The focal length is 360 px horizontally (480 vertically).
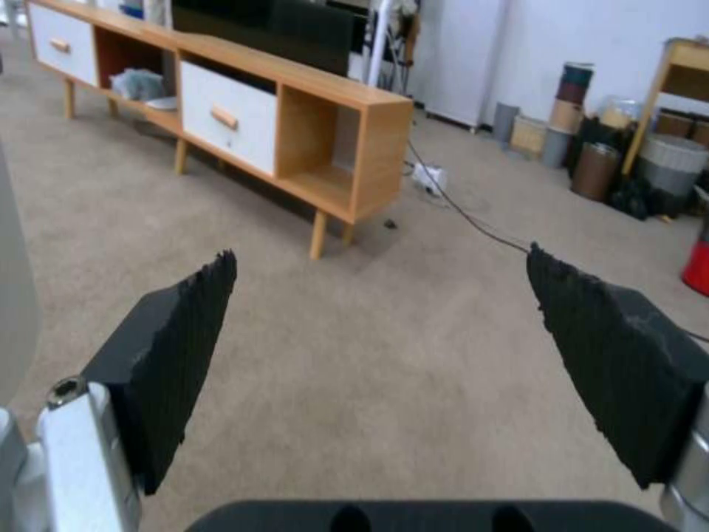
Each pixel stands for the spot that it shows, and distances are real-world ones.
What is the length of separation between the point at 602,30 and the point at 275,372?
3584 mm

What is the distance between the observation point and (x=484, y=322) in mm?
1060

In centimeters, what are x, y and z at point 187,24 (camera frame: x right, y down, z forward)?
(-74.3, -80.1, 159.8)

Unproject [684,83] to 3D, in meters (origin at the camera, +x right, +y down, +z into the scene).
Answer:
(2.029, -0.840, 2.219)

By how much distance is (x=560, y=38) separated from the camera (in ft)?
10.49

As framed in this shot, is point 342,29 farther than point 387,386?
Yes

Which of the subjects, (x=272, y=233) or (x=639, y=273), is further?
(x=639, y=273)

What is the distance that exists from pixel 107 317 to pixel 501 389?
911mm

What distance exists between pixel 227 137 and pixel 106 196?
1.393 ft

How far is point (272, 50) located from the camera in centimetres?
143.4

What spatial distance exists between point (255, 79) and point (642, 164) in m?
2.55

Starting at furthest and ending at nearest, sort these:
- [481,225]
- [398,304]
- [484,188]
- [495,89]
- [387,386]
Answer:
1. [495,89]
2. [484,188]
3. [481,225]
4. [398,304]
5. [387,386]

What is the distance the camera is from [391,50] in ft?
9.82

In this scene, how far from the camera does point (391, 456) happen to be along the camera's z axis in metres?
0.67

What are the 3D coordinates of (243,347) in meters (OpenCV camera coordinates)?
(-0.248, 0.137, 0.804)

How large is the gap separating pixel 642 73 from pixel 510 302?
9.349 feet

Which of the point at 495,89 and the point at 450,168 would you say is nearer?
the point at 450,168

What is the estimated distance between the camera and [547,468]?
717 millimetres

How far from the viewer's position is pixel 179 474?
572 millimetres

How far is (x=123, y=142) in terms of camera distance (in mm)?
1580

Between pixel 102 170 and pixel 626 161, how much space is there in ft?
9.68

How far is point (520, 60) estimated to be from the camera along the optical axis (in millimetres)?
3420

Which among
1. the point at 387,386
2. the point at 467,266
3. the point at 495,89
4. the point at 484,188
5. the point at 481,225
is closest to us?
the point at 387,386
